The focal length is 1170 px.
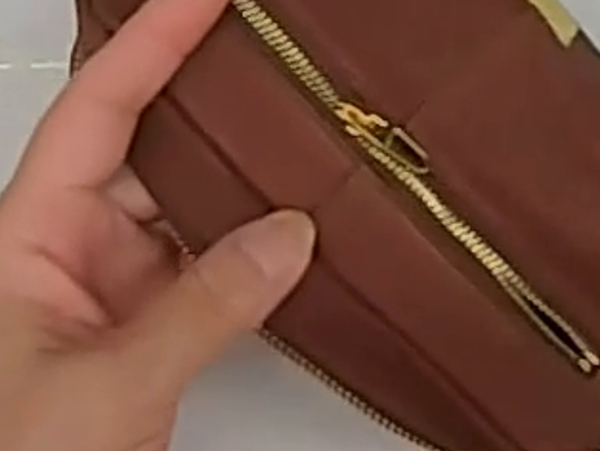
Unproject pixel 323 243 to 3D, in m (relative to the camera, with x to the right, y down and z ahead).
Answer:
(0.006, 0.004, 0.291)

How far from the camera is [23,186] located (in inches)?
10.86

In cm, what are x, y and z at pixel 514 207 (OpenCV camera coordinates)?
(5.5, -0.5, 29.8)

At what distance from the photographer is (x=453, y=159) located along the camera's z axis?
11.59 inches

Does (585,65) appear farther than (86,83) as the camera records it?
Yes

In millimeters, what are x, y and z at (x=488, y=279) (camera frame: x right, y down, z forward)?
(47, 14, 293)

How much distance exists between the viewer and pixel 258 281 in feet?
0.901

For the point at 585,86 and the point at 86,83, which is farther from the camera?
the point at 585,86

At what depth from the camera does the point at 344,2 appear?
0.291m

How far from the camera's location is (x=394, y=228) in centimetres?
29.2

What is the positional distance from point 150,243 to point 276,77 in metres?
0.055

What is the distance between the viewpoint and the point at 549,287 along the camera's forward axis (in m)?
0.297

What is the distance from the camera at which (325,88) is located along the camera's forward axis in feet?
0.955

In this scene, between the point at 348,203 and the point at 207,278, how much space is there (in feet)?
0.141

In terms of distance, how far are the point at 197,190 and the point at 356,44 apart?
54 mm

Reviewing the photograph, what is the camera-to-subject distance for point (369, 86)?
29.2 cm

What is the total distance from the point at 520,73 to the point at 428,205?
44 mm

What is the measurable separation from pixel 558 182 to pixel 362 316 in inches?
2.45

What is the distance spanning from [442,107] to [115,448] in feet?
0.375

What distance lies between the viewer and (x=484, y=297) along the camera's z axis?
0.293 meters
